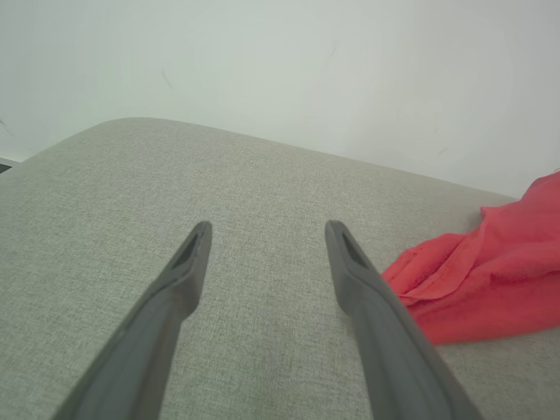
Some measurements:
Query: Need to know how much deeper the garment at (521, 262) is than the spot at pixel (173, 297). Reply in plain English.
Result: Looks like 140 mm.
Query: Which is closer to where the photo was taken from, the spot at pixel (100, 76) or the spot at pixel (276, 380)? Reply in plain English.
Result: The spot at pixel (276, 380), by the look of it.
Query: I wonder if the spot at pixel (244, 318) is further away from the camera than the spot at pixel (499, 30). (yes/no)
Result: No
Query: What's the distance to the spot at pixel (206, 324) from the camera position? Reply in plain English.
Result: 170 mm.
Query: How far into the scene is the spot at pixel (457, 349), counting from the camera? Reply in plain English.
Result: Its depth is about 188 mm.
